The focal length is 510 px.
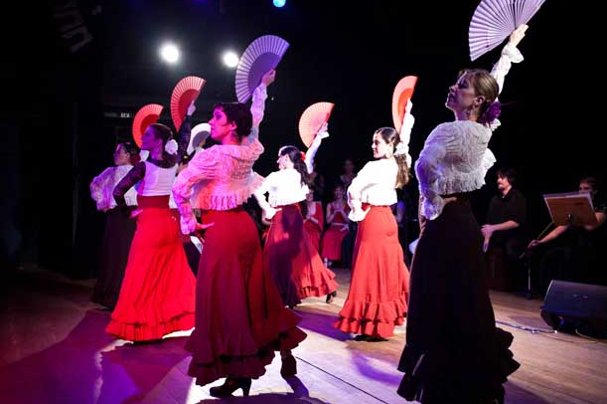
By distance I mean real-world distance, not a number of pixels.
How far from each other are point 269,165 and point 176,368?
23.7 feet

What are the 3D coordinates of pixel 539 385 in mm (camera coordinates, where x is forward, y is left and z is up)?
(3224, -1473, -1144)

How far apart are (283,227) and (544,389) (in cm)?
306

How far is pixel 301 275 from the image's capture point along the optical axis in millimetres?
5592

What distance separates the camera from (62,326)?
4878 mm

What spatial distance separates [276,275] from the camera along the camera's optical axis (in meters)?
5.53

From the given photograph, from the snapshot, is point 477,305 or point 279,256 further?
point 279,256

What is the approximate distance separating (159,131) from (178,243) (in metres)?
0.95

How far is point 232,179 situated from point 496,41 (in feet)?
5.35

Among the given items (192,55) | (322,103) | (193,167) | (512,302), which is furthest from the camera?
(192,55)

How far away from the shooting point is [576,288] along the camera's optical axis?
185 inches

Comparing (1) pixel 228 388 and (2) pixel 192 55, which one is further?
(2) pixel 192 55

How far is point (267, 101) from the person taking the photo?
9744 mm

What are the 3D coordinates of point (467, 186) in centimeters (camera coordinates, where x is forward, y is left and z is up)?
(242, -76, 7)

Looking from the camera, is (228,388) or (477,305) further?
(228,388)

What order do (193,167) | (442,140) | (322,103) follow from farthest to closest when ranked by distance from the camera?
1. (322,103)
2. (193,167)
3. (442,140)

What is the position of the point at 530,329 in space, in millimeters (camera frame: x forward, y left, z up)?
(4804, -2100, -1186)

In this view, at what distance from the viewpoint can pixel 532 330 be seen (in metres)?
4.77

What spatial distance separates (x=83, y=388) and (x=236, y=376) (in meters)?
1.07

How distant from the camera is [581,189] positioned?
17.8 feet

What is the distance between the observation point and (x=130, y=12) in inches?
327

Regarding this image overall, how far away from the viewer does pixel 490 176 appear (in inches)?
308

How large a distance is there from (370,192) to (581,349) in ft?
6.88
